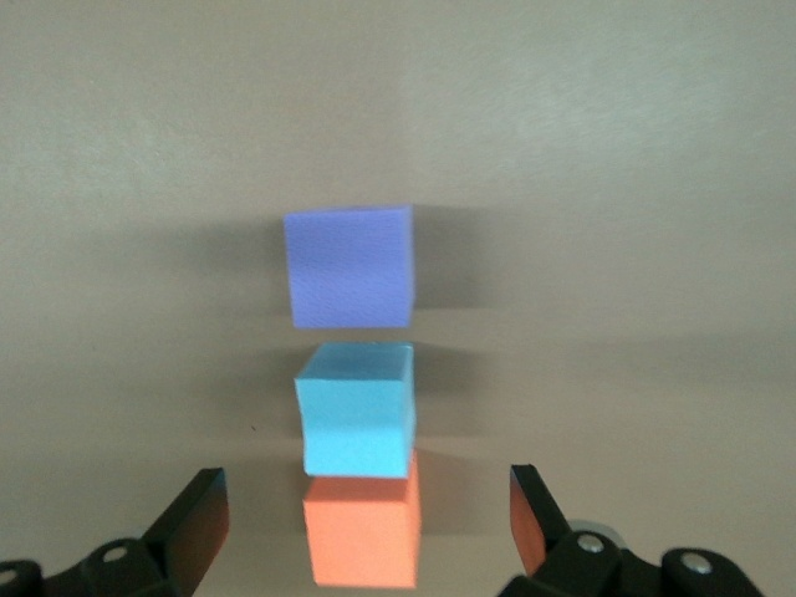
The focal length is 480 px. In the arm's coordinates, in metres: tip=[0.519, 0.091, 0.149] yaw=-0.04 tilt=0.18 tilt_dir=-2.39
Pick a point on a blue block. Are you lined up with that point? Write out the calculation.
Blue block: pixel (355, 386)
Where the gripper would land: (401, 369)
Offset right in the image ≈ -0.023 m
Offset up in the image ≈ -0.006 m
Image right, in the arm's axes = (cos(yaw), sin(yaw)) = (cos(-0.04), sin(-0.04)) = (0.999, -0.040)
Image up, in the arm's axes = (-sin(yaw), cos(yaw)) = (0.040, 0.999)
Move = offset right * image right + offset up * image up = -0.023 * (0.999, -0.040) + (-0.006) * (0.040, 0.999) = (-0.023, -0.005) m
New position = tip + move = (0.519, 0.091) + (-0.023, -0.005) = (0.496, 0.086) m
Distance to move = sqrt((-0.023)^2 + (-0.005)^2) = 0.024 m
Lined up (within 0.02 m)? 0.024 >= 0.02, so no
